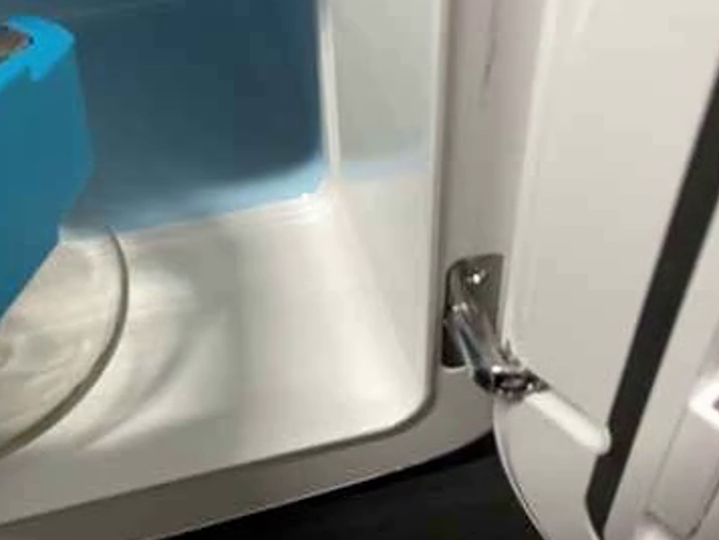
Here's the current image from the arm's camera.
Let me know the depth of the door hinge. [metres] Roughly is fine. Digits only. 0.18
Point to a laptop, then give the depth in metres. Not visible.
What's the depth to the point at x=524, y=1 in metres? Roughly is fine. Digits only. 0.14
